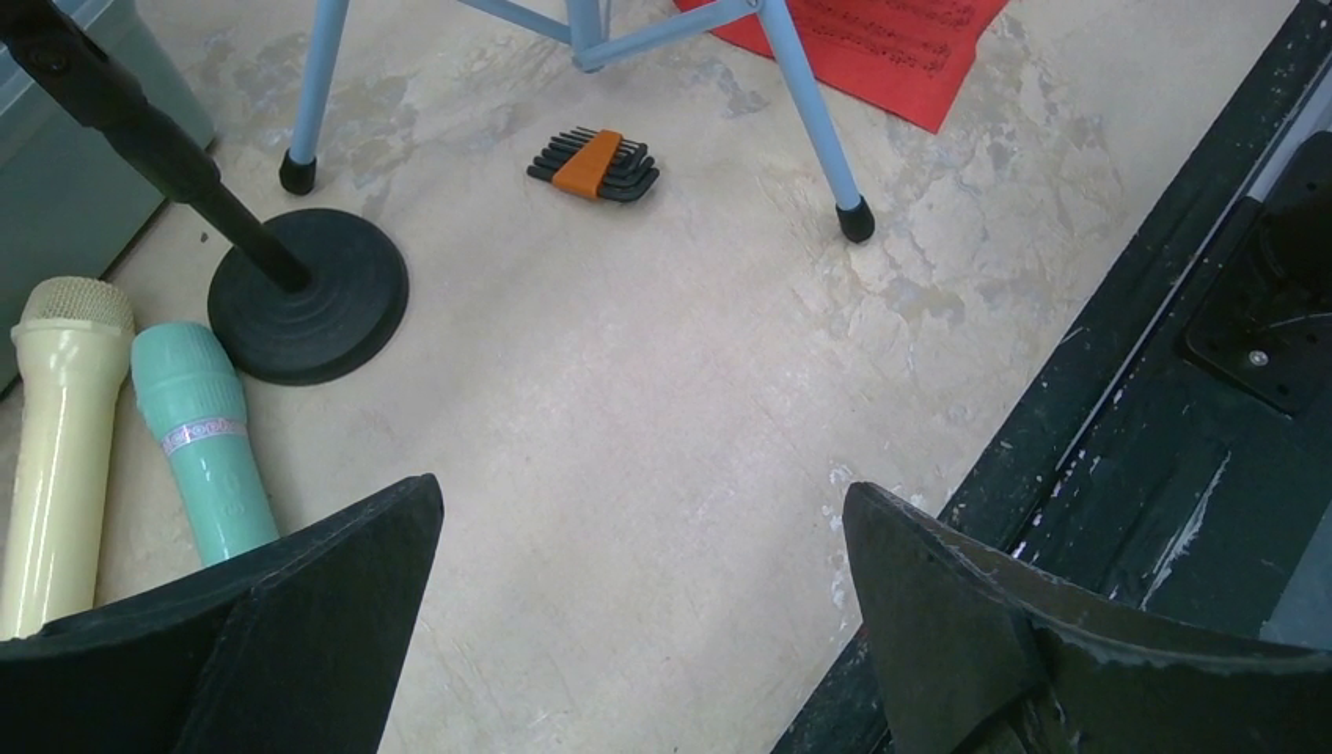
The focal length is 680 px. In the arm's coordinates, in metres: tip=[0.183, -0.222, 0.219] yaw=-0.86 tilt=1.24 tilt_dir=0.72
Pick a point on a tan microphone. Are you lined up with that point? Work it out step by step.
Tan microphone: at (60, 439)
Going straight down, the gripper lands at: (664, 591)
Offset right in the image: about -0.297 m
Offset up in the image: about 0.064 m
Image right, in the arm's axes = (cos(yaw), sin(yaw)) = (cos(-0.86), sin(-0.86)) = (0.652, -0.758)
Image up, in the arm's axes = (-sin(yaw), cos(yaw)) = (0.758, 0.652)
Move = offset right * image right + offset up * image up = -0.297 * (0.652, -0.758) + 0.064 * (0.758, 0.652) = (-0.145, 0.267) m
Goal = tip + move = (0.183, -0.222) + (-0.145, 0.267) = (0.038, 0.045) m
Length of the move = sqrt((-0.145)^2 + 0.267^2) = 0.304 m
Lined up (within 0.02 m)? 0.304 >= 0.02, so no
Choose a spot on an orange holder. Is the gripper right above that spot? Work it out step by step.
Orange holder: at (592, 164)
Going straight down, the gripper lands at: (664, 591)
Offset right in the image: about -0.046 m
Offset up in the image: about 0.247 m
Image right, in the arm's axes = (cos(yaw), sin(yaw)) = (cos(-0.86), sin(-0.86)) = (0.652, -0.758)
Image up, in the arm's axes = (-sin(yaw), cos(yaw)) = (0.758, 0.652)
Move = offset right * image right + offset up * image up = -0.046 * (0.652, -0.758) + 0.247 * (0.758, 0.652) = (0.157, 0.196) m
Goal = tip + move = (0.183, -0.222) + (0.157, 0.196) = (0.340, -0.026) m
Length of the move = sqrt(0.157^2 + 0.196^2) = 0.251 m
Lined up (within 0.02 m)? 0.251 >= 0.02, so no
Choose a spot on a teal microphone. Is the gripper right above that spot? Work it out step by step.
Teal microphone: at (201, 448)
Going straight down, the gripper lands at: (664, 591)
Offset right in the image: about -0.224 m
Offset up in the image: about 0.060 m
Image right, in the arm's axes = (cos(yaw), sin(yaw)) = (cos(-0.86), sin(-0.86)) = (0.652, -0.758)
Image up, in the arm's axes = (-sin(yaw), cos(yaw)) = (0.758, 0.652)
Move = offset right * image right + offset up * image up = -0.224 * (0.652, -0.758) + 0.060 * (0.758, 0.652) = (-0.101, 0.209) m
Goal = tip + move = (0.183, -0.222) + (-0.101, 0.209) = (0.082, -0.013) m
Length of the move = sqrt((-0.101)^2 + 0.209^2) = 0.232 m
Lined up (within 0.02 m)? 0.232 >= 0.02, so no
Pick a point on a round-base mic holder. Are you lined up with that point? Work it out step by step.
Round-base mic holder: at (307, 297)
Going straight down, the gripper lands at: (664, 591)
Offset right in the image: about -0.200 m
Offset up in the image: about 0.151 m
Image right, in the arm's axes = (cos(yaw), sin(yaw)) = (cos(-0.86), sin(-0.86)) = (0.652, -0.758)
Image up, in the arm's axes = (-sin(yaw), cos(yaw)) = (0.758, 0.652)
Move = offset right * image right + offset up * image up = -0.200 * (0.652, -0.758) + 0.151 * (0.758, 0.652) = (-0.016, 0.250) m
Goal = tip + move = (0.183, -0.222) + (-0.016, 0.250) = (0.167, 0.028) m
Length of the move = sqrt((-0.016)^2 + 0.250^2) = 0.251 m
Lined up (within 0.02 m)? 0.251 >= 0.02, so no
